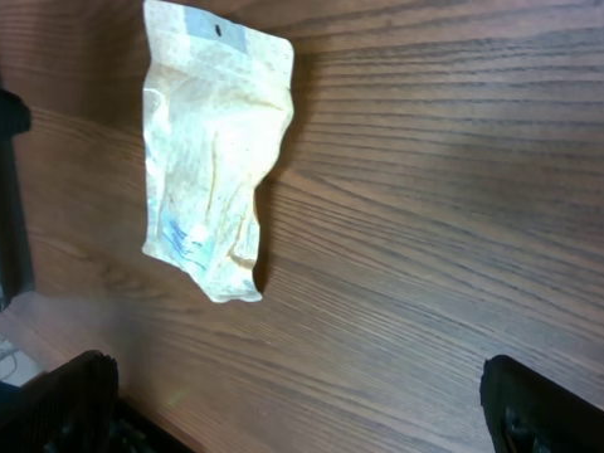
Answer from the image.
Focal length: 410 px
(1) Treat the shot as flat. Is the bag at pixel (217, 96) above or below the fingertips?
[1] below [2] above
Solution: 2
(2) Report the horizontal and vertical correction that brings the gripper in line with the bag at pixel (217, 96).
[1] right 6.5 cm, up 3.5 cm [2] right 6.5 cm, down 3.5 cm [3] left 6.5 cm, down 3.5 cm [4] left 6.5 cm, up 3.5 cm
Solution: 4
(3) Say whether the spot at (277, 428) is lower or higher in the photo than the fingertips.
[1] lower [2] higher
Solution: 1
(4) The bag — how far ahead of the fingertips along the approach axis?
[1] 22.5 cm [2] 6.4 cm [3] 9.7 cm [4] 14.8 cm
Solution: 1
